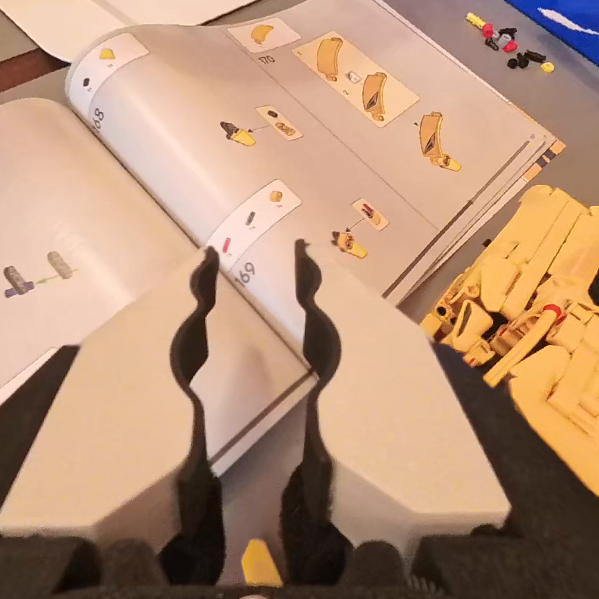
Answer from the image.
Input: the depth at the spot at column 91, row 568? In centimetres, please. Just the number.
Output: 6.0
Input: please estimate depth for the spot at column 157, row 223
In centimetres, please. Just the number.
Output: 21.2
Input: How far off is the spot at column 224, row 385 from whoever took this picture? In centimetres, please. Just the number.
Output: 18.3
